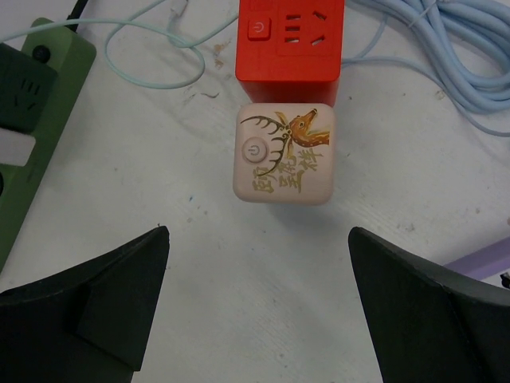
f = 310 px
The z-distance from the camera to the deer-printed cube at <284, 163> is 17.2 centimetres.
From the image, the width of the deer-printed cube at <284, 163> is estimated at 5.4 centimetres.
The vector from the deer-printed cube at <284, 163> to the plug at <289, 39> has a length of 6.9 centimetres.
